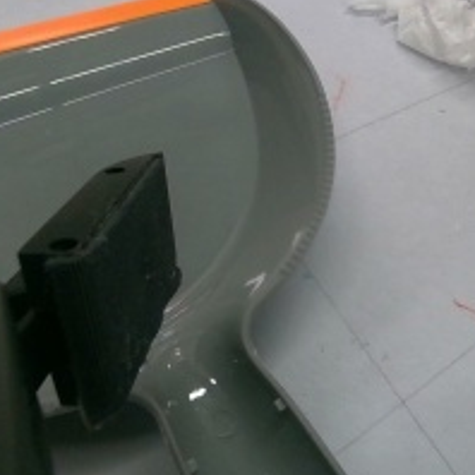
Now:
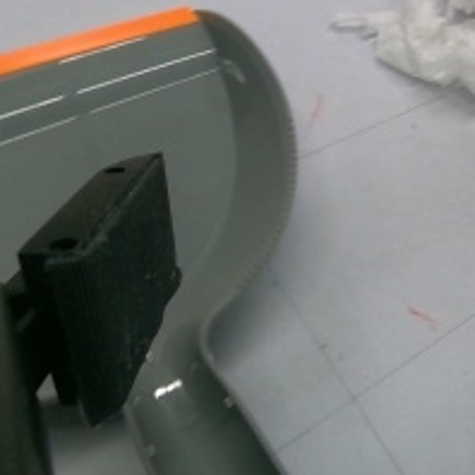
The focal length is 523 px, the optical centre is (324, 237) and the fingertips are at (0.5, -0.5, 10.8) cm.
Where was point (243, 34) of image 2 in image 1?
[264, 13]
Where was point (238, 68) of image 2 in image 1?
[255, 51]
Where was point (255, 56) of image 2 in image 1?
[277, 36]
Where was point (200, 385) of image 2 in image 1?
[242, 386]
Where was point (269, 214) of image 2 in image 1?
[300, 203]
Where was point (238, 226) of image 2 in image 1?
[264, 216]
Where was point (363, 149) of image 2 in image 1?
[391, 135]
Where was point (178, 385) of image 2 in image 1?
[214, 387]
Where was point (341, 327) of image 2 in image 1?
[383, 323]
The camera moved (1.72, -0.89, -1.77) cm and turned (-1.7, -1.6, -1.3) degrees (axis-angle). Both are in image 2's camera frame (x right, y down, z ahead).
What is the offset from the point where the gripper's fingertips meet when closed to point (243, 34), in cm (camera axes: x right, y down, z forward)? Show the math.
Same point in image 1: (264, 13)
Lens distortion: small
Without the rotation = (264, 13) rotated by (1.7, 1.6, 1.3) degrees = (283, -6)
Shift in x = 283 - 243 = 40 px
Pixels from centre = 283 - 324 = -41 px
Depth = (focal length * move right - pixels from centre * move ahead) / shift = (523 * 1.72 - (-41) * (-1.77)) / 40 = (899.56 - 72.57) / 40 = 826.99 / 40 = 20.7 cm
Right of the camera = (x - centre x) * depth / focal length = (243 - 324) * 20.7 / 523 = -3.2 cm
Down from the camera = (y - centre y) * depth / focal length = (34 - 237) * 20.7 / 523 = -8.0 cm
From the fingertips = (right, down, depth) - fingertips = (-3.2, -8.0, 20.7) - (0.5, -0.5, 10.8) = (-3.7, -7.5, 9.9) cm
Between the fingers? no
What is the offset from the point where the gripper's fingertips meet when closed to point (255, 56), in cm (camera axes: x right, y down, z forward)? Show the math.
Same point in image 1: (277, 36)
Lens distortion: small
Without the rotation = (277, 36) rotated by (1.7, 1.6, 1.3) degrees = (296, 18)
Shift in x = 296 - 255 = 41 px
Pixels from centre = 296 - 324 = -28 px
Depth = (focal length * move right - pixels from centre * move ahead) / shift = (523 * 1.72 - (-28) * (-1.77)) / 41 = (899.56 - 49.56) / 41 = 850 / 41 = 20.7 cm
Right of the camera = (x - centre x) * depth / focal length = (255 - 324) * 20.7 / 523 = -2.7 cm
Down from the camera = (y - centre y) * depth / focal length = (56 - 237) * 20.7 / 523 = -7.2 cm
From the fingertips = (right, down, depth) - fingertips = (-2.7, -7.2, 20.7) - (0.5, -0.5, 10.8) = (-3.2, -6.7, 9.9) cm
Between the fingers? no
